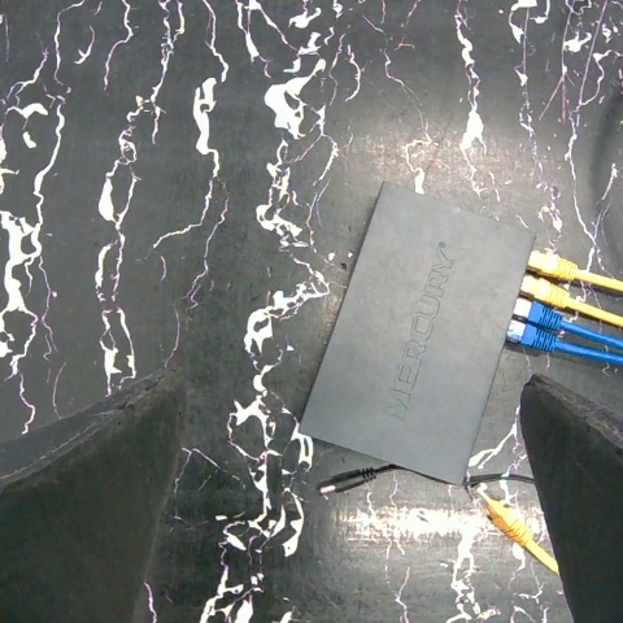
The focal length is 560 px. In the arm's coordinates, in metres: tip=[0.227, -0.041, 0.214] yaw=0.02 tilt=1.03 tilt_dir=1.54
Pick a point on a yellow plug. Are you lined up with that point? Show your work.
Yellow plug: pixel (548, 265)
Going straight down, the gripper lands at: (330, 392)
Gap right in the picture: about 0.135 m
Gap up in the picture: about 0.078 m
Picture right, in the arm's axes = (cos(yaw), sin(yaw)) = (cos(0.02), sin(0.02)) = (1.000, 0.020)
Picture up, in the arm's axes = (-sin(yaw), cos(yaw)) = (-0.020, 1.000)
Move = gap right * picture right + gap up * picture up = 0.135 * (1.000, 0.020) + 0.078 * (-0.020, 1.000) = (0.133, 0.081) m
New position = tip + move = (0.227, -0.041) + (0.133, 0.081) = (0.360, 0.040) m
Distance to move = sqrt(0.133^2 + 0.081^2) = 0.156 m
Lined up (within 0.02 m)? 0.156 >= 0.02, so no
